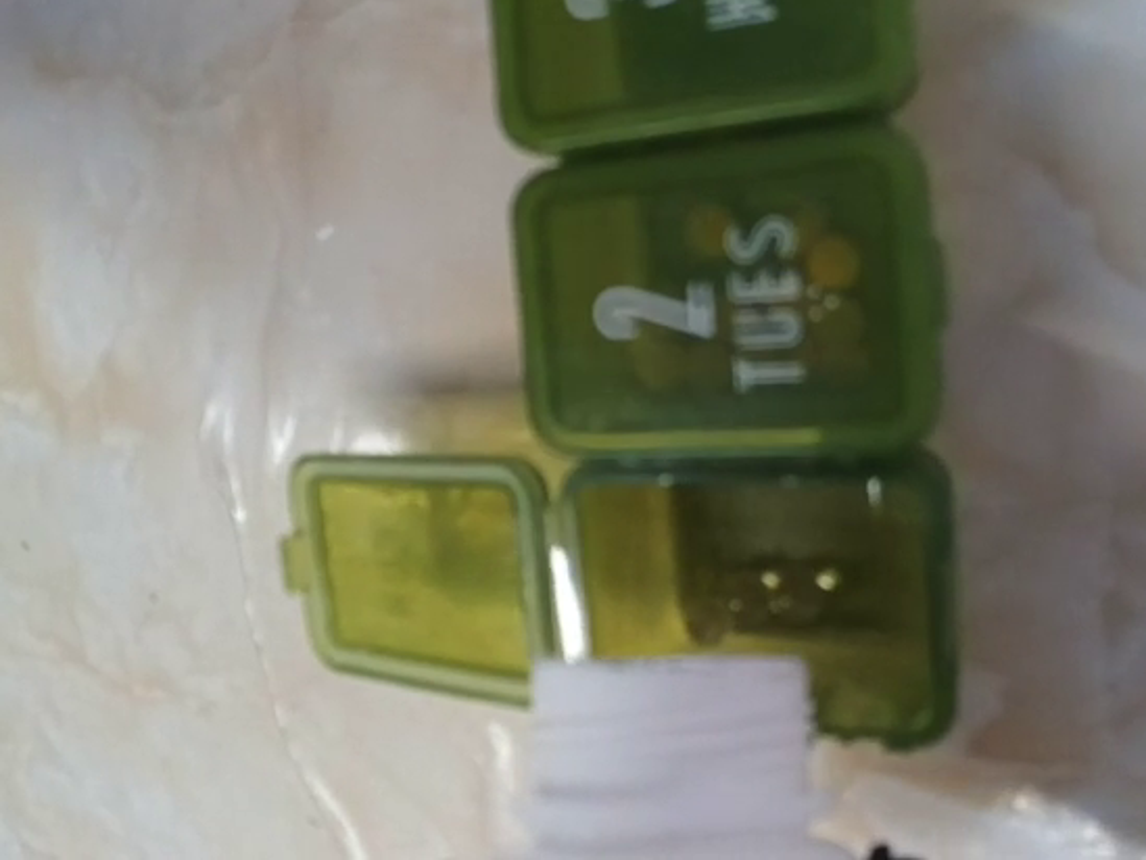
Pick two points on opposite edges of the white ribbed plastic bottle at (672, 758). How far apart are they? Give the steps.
Actual size ≈ 2.2 cm
Edge pixels: (535, 758), (806, 758)
Size in the image = 806 − 535 = 271 px
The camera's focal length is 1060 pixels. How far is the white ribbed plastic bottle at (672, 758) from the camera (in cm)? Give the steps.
Depth = focal length × actual size / size in the image = 1060 × 2.2 / 271 = 8.6 cm
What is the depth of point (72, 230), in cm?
16.9
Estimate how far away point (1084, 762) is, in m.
0.110
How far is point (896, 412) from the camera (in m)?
0.089
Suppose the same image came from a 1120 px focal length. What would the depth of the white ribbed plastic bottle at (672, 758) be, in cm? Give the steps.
Depth = focal length × actual size / size in the image = 1120 × 2.2 / 271 = 9.1 cm
